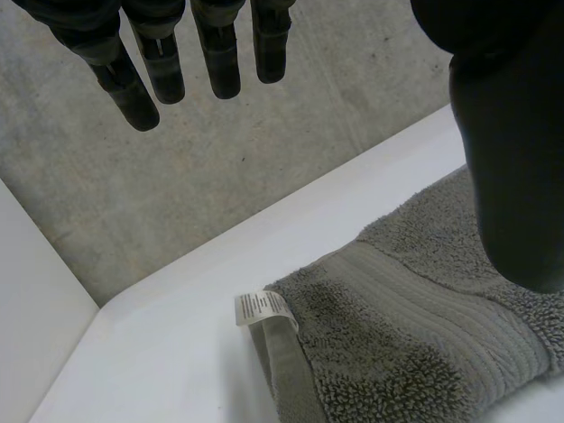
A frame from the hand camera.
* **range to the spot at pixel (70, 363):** 43.8 centimetres
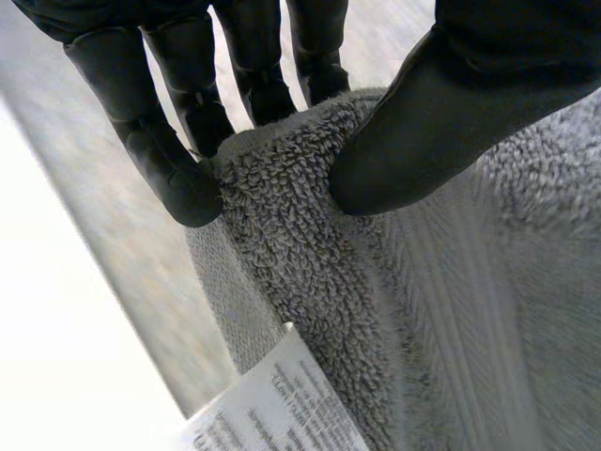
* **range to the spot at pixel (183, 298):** 71.4 centimetres
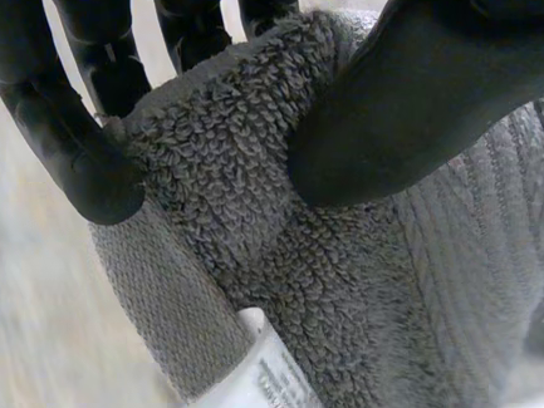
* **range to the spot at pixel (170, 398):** 56.1 centimetres
